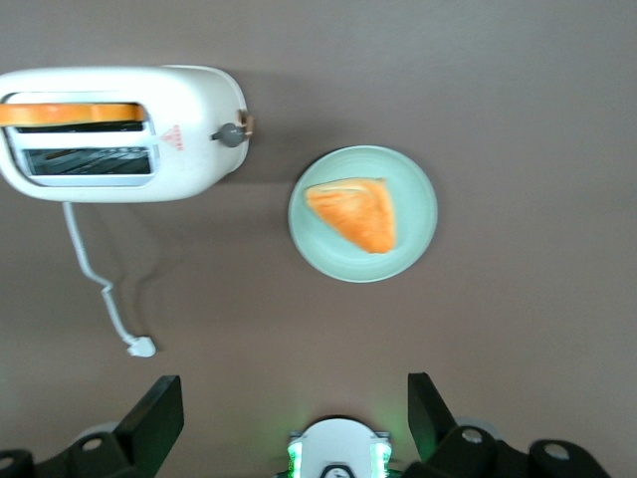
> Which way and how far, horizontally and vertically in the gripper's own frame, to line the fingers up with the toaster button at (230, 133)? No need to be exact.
Left 8 centimeters / up 13 centimeters.
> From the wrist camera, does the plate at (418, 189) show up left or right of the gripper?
Right.
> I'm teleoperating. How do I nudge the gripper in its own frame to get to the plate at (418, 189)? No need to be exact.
Right 14 centimeters / up 7 centimeters / forward 38 centimeters.
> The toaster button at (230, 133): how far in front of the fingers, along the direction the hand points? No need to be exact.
24 centimeters.
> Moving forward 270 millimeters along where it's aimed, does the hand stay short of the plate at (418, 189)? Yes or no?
Yes.
